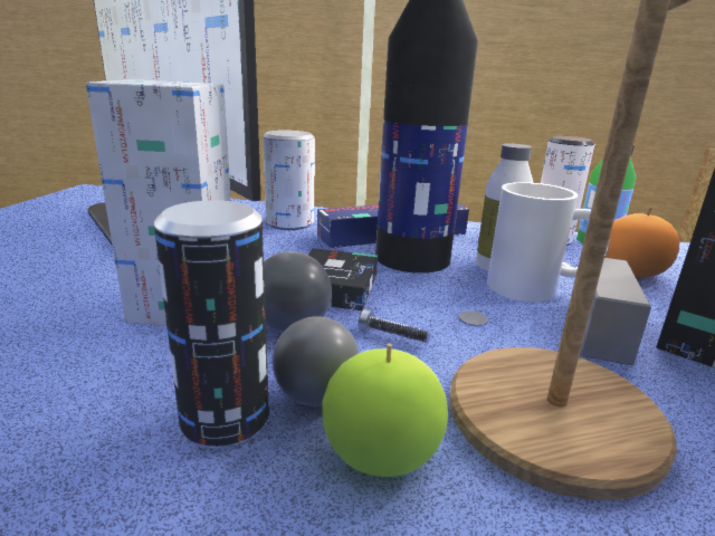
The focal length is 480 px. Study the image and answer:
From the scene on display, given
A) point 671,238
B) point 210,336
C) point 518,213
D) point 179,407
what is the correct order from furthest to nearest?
1. point 671,238
2. point 518,213
3. point 179,407
4. point 210,336

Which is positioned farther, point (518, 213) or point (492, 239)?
point (492, 239)

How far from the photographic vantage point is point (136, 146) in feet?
1.13

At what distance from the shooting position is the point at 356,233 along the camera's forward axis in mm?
594

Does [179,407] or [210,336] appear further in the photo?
[179,407]

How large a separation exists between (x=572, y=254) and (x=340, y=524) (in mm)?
483

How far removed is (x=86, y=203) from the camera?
71.9 cm

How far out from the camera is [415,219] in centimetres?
50.4

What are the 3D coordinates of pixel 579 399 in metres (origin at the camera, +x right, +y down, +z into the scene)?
(0.143, 0.084, 0.311)

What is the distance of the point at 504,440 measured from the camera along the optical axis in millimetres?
273

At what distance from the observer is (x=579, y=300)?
276mm

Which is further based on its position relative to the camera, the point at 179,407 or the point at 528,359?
the point at 528,359

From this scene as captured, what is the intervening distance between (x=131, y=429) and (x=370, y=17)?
2435 mm

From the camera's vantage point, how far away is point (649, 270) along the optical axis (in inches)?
20.19

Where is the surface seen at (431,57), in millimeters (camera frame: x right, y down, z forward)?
(68, -194, 444)

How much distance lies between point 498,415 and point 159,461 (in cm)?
19.7

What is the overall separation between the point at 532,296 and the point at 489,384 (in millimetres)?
177

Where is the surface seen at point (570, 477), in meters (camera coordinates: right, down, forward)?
(0.111, 0.109, 0.251)

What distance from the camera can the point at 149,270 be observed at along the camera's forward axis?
38.2 centimetres

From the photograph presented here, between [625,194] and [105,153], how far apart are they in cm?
57.5

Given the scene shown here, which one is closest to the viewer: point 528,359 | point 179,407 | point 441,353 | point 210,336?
point 210,336

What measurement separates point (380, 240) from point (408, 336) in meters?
0.18

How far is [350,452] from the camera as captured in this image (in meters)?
0.24
